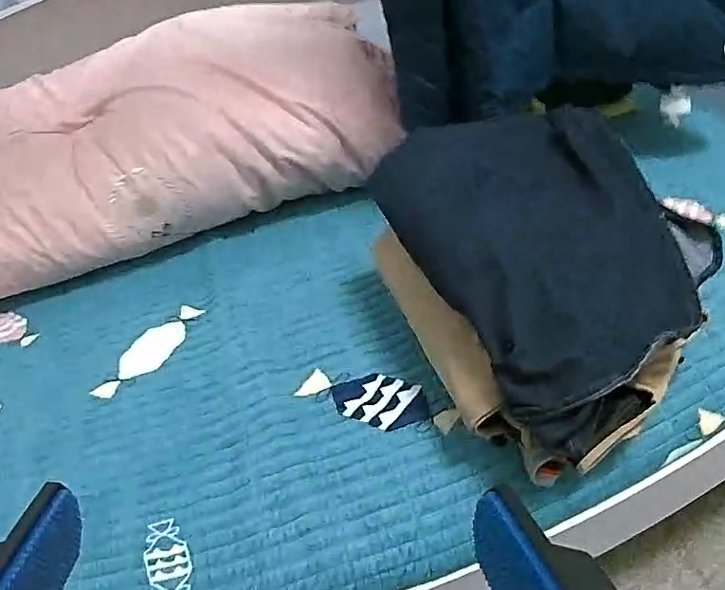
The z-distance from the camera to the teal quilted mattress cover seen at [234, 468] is 52.2 centimeters.
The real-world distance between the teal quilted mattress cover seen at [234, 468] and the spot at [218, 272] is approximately 31.8 centimeters.
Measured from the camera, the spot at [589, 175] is 50.4 centimeters away.
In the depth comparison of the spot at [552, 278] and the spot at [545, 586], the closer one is the spot at [545, 586].
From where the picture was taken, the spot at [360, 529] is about 45.8 centimeters away.
